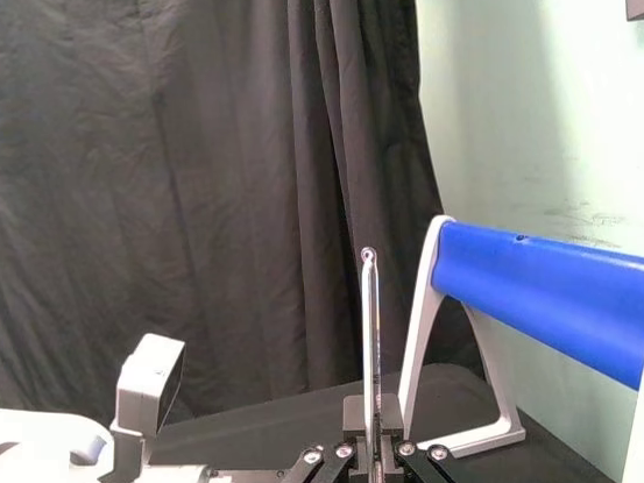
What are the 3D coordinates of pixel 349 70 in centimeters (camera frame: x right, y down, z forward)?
(5.3, -32.0, 85.6)

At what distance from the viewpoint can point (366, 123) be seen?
864mm

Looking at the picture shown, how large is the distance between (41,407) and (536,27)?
1.596 meters

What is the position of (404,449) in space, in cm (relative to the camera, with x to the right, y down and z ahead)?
(2.6, 6.5, 14.1)

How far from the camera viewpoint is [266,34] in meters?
1.081

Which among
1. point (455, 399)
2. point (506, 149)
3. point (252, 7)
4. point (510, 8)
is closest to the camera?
point (455, 399)

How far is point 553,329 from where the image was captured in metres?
0.293

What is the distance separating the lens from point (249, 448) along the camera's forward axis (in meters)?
0.591

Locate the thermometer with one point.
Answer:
[368,341]

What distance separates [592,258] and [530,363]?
2.777ft

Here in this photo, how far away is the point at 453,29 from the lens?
1.102 m

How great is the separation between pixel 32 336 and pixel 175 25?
95.1 centimetres

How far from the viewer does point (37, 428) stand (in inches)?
14.29

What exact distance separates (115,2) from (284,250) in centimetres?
75.0

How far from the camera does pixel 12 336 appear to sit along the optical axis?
1346mm

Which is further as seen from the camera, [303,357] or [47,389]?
[47,389]

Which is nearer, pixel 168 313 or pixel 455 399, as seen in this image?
pixel 455 399

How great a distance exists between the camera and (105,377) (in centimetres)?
132.0
